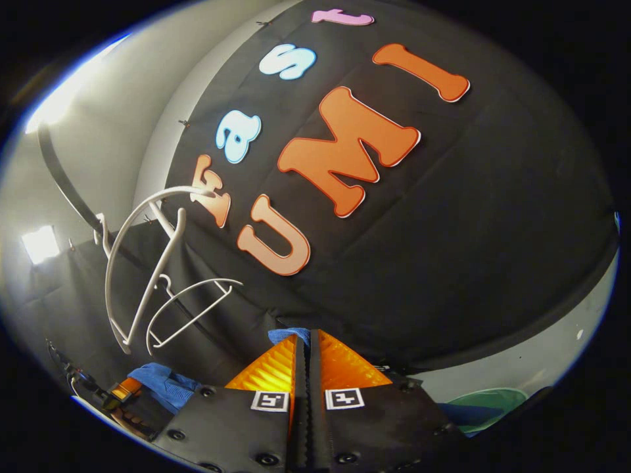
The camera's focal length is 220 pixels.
> Pick the farther one: pixel [388, 362] or pixel [324, 238].
(1) pixel [388, 362]
(2) pixel [324, 238]
(1) pixel [388, 362]
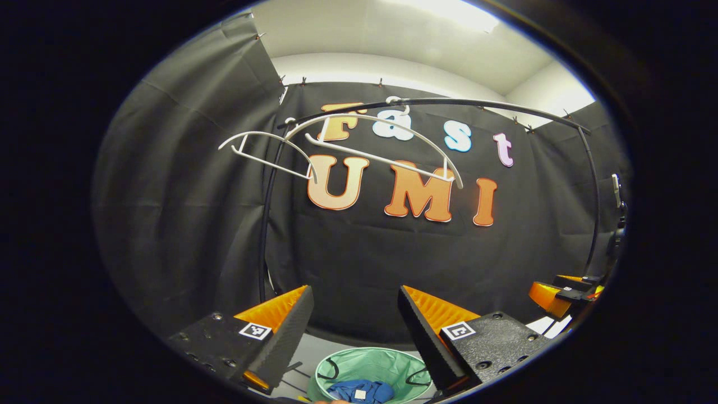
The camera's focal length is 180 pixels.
> Pick the farther one: pixel [449, 255] or pixel [336, 138].
(1) pixel [449, 255]
(2) pixel [336, 138]
(2) pixel [336, 138]
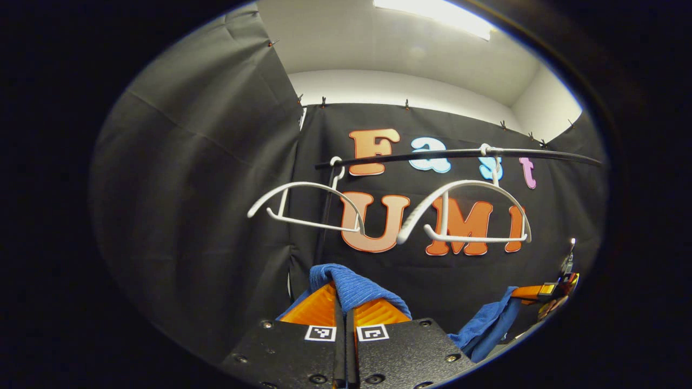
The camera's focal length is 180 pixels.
> Pick the farther one: pixel [427, 163] or the thin black rod @ [459, 154].
(1) pixel [427, 163]
(2) the thin black rod @ [459, 154]
(1) pixel [427, 163]
